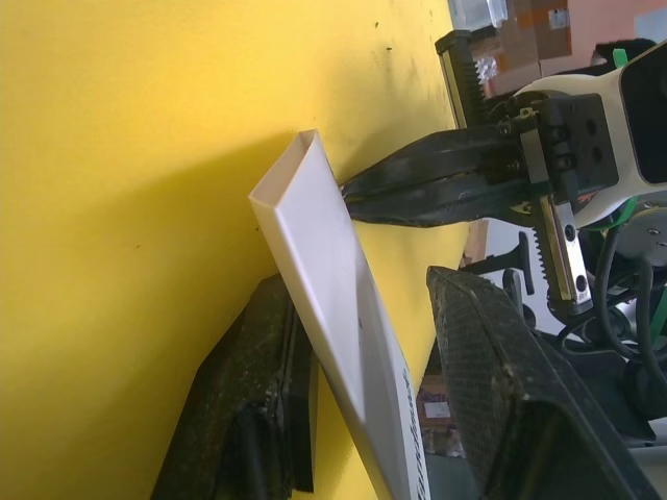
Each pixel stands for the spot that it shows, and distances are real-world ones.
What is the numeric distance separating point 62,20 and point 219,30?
34 millimetres

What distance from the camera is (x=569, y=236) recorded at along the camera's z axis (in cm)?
15.2

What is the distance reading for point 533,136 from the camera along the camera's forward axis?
0.14 m

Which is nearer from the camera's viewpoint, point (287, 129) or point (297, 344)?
point (297, 344)

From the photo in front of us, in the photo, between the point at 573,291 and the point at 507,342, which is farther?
the point at 573,291

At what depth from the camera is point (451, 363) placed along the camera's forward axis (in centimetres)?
8.2

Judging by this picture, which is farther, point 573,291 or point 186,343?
point 573,291

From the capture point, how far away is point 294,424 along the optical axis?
61 millimetres

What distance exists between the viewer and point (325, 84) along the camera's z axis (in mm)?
132

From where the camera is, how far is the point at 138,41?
7.0 centimetres

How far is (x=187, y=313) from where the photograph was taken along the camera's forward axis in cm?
7.3

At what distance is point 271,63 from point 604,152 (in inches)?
4.76

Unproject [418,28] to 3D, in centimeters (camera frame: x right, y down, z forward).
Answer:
(5.3, -13.7, 25.3)

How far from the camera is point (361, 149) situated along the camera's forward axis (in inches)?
5.95

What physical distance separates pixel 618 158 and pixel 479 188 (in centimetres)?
5.5

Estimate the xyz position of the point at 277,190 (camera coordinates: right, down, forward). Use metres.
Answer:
(-0.008, -0.009, 0.060)

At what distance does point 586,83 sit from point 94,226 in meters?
0.17

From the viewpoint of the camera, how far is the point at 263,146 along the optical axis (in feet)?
0.32

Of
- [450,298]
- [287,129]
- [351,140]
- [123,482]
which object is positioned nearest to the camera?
[123,482]

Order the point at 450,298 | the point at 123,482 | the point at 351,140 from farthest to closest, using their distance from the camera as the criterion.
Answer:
1. the point at 351,140
2. the point at 450,298
3. the point at 123,482

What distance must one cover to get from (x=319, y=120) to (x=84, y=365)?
0.302ft

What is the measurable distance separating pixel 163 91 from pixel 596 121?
0.470 feet

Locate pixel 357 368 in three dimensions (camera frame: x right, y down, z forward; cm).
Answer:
(0.4, 2.0, 7.0)
